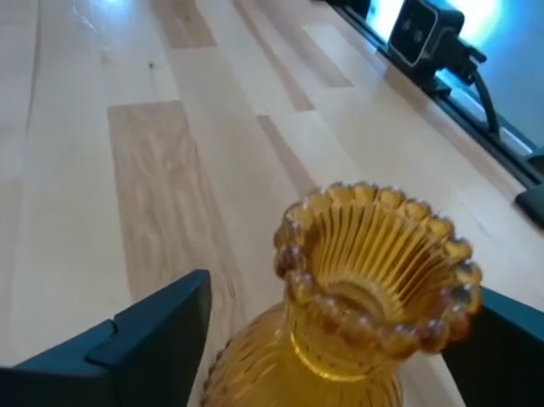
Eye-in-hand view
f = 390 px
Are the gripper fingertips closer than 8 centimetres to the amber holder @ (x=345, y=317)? yep
